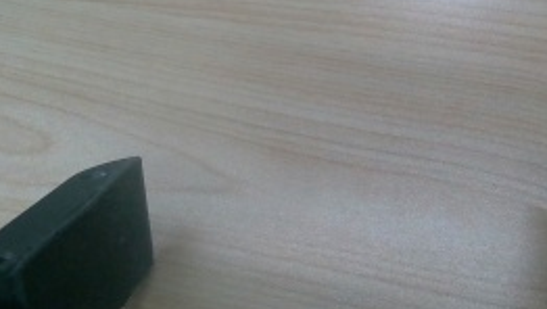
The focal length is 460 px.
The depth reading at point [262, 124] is 11.6 centimeters.
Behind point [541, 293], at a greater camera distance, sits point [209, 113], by 3.0 centimeters.
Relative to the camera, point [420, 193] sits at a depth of 10.2 centimeters.
